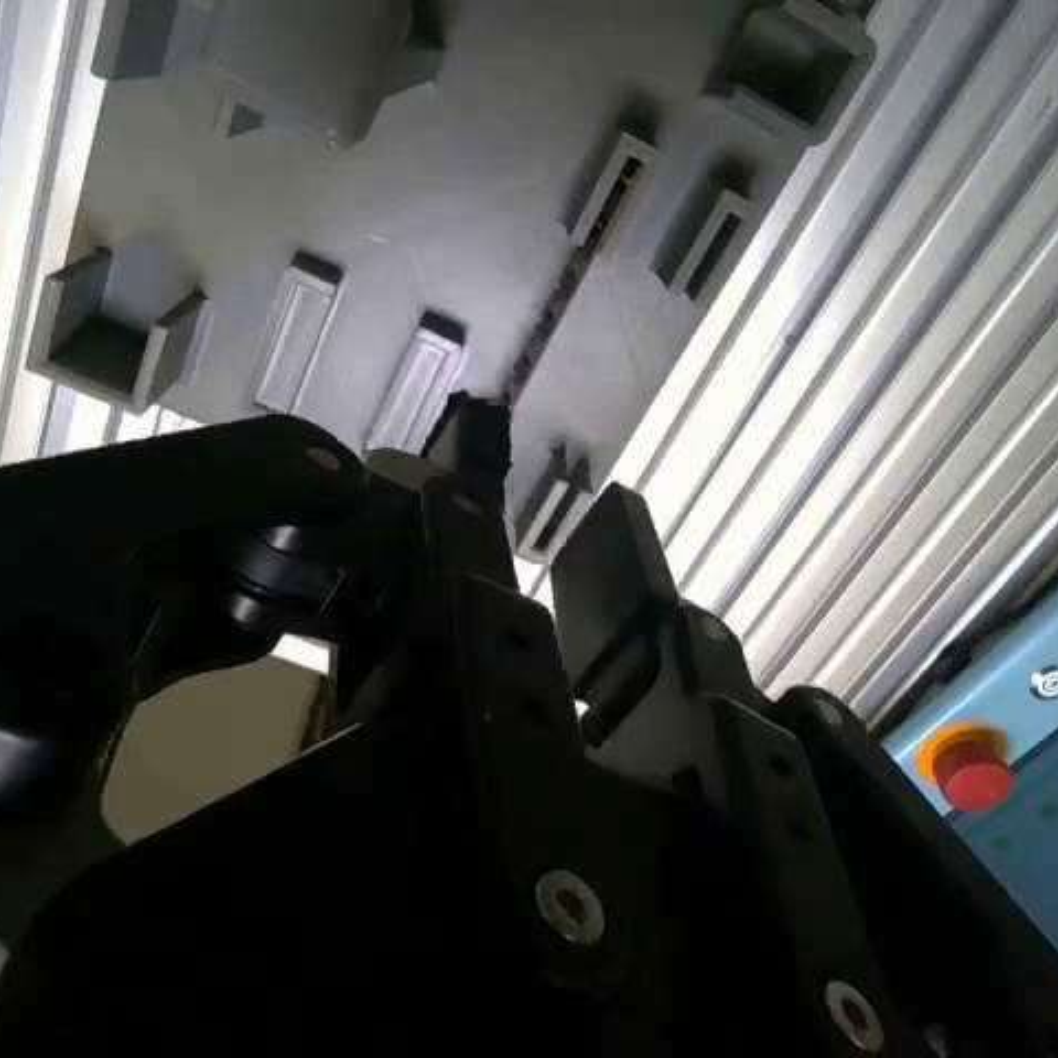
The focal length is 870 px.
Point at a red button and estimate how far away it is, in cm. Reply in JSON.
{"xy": [970, 772], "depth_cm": 35.5}
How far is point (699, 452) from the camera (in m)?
0.339
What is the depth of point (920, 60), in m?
0.272
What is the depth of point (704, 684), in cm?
10.4
